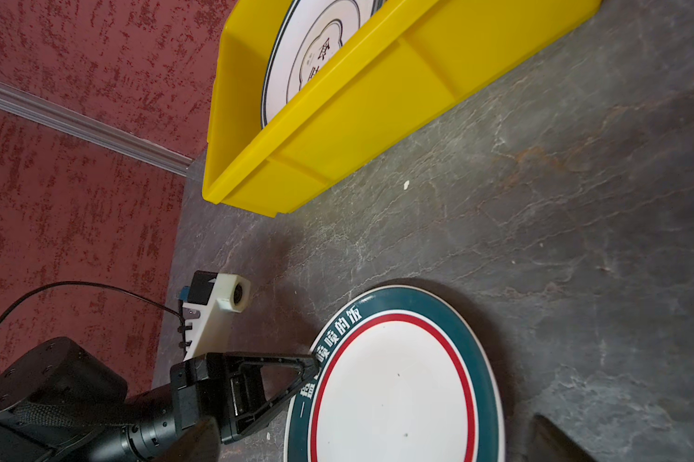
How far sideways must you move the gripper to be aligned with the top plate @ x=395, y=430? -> The TCP must translate sideways to align with the top plate @ x=395, y=430, by 0.019 meters to the right.
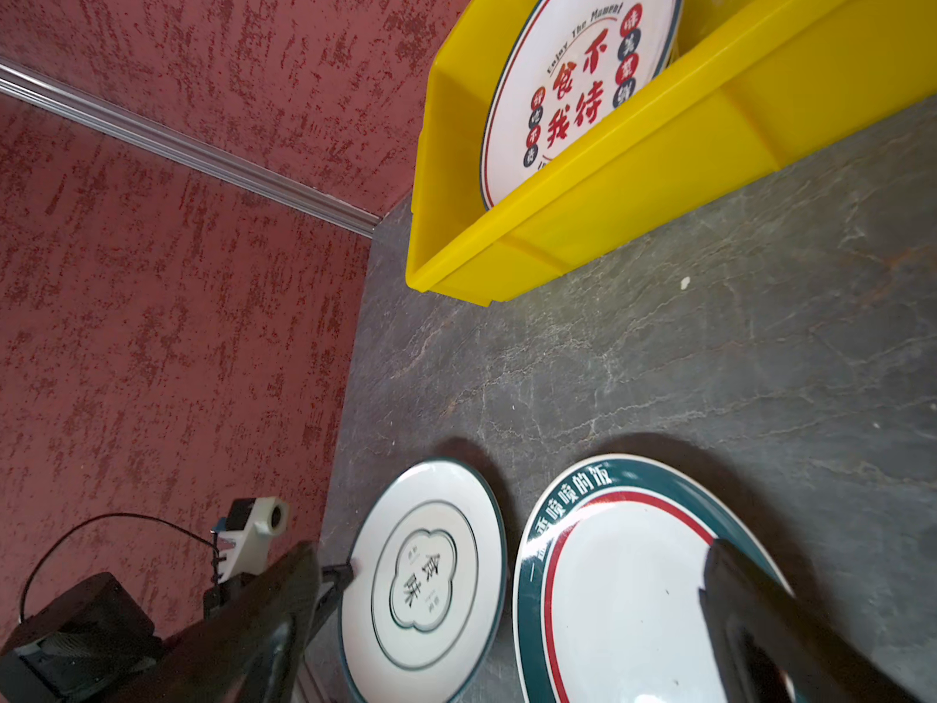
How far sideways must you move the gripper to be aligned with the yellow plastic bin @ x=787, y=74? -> The TCP must translate sideways to align with the yellow plastic bin @ x=787, y=74, by 0.109 meters to the right.
